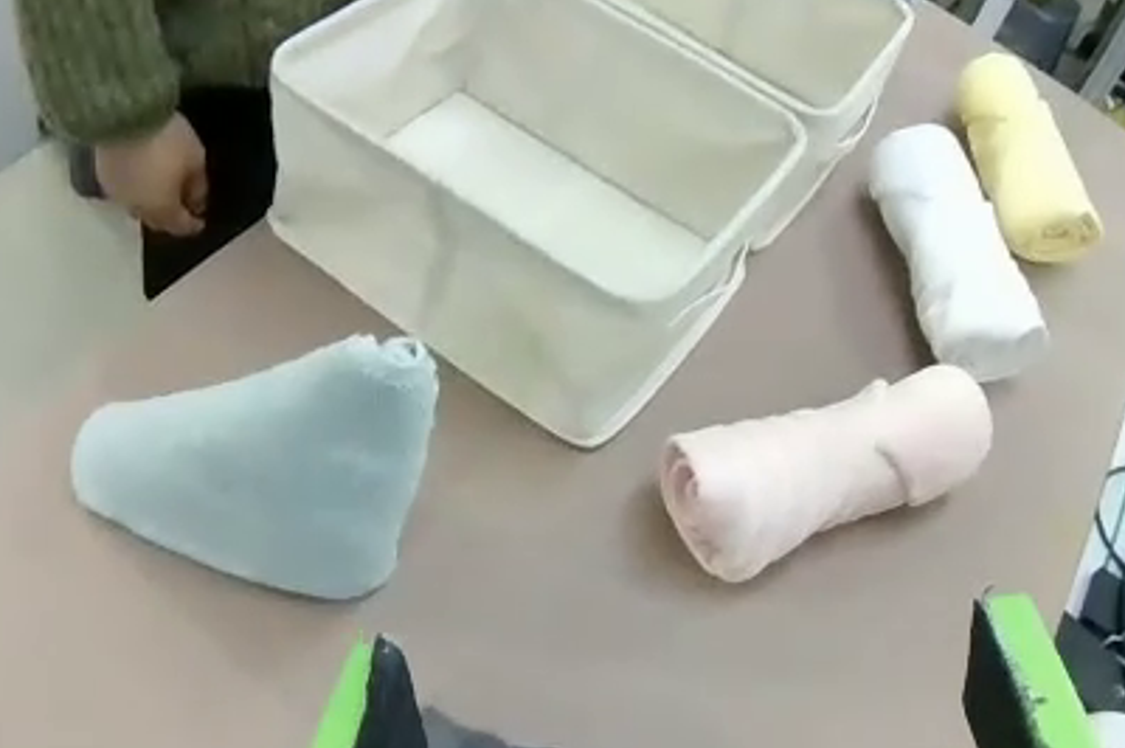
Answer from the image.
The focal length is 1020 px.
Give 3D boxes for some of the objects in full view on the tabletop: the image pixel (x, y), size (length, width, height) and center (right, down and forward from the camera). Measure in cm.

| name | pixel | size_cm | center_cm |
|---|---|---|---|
| light blue folded towel | [302, 476] | [19.1, 4.5, 20.2] | [-16.1, 3.7, 45.8] |
| pink rolled towel | [746, 496] | [21.3, 8.1, 7.9] | [16.2, 6.3, 60.0] |

